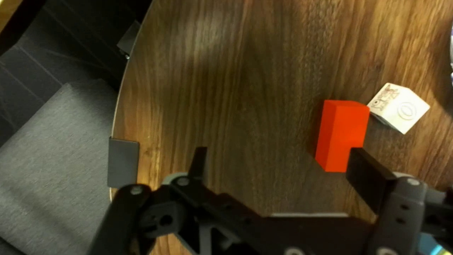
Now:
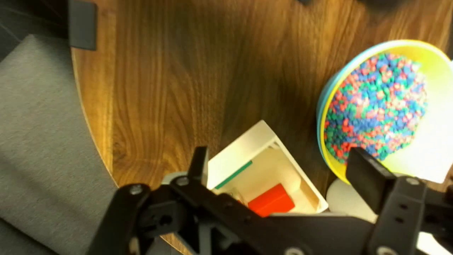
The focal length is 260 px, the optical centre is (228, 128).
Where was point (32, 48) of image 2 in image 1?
[68, 97]
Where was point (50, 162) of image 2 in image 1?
[81, 208]
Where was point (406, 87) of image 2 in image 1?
out of view
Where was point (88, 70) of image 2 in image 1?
hidden
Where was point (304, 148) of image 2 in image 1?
out of view
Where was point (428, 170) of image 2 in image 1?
out of view
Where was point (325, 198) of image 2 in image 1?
out of view
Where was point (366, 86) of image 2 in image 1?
out of view
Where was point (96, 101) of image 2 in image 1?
hidden
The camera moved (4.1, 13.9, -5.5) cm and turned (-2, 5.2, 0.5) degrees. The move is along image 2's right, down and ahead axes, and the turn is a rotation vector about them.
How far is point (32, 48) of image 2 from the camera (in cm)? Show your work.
In image 1: (68, 97)
Lens distortion: small
Corrected for the turn = (68, 97) rotated by (2, -5.2, -0.5) degrees = (32, 87)
Disparity in y = 87 - 48 = 39 px
Pixels from centre = 87 - 128 = -41 px
Depth = (focal length × move down - pixels from centre × move ahead) / disparity = (260 × 13.9 - (-41) × (-5.5)) / 39 = (3614 - 225.5) / 39 = 3388.5 / 39 = 86.9 cm
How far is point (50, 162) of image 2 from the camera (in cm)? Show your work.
In image 1: (81, 208)
Lens distortion: small
Corrected for the turn = (81, 208) rotated by (2, -5.2, -0.5) degrees = (51, 204)
Disparity in y = 204 - 162 = 42 px
Pixels from centre = 204 - 128 = 76 px
Depth = (focal length × move down - pixels from centre × move ahead) / disparity = (260 × 13.9 - 76 × (-5.5)) / 42 = (3614 - (-418)) / 42 = 4032 / 42 = 96.0 cm
